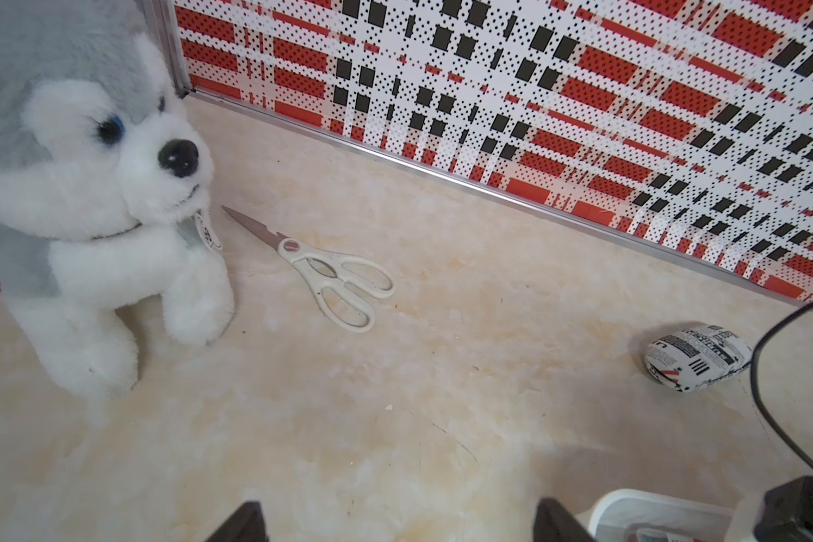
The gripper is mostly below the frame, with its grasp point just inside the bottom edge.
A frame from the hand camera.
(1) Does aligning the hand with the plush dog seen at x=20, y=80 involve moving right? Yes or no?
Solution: No
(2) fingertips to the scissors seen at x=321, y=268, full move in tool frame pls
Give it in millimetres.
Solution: Left 78 millimetres, then down 45 millimetres, then forward 291 millimetres
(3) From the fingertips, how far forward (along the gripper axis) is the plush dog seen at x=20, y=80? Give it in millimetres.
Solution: 97 millimetres
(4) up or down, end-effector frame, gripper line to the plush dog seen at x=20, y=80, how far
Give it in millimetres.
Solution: Up 98 millimetres
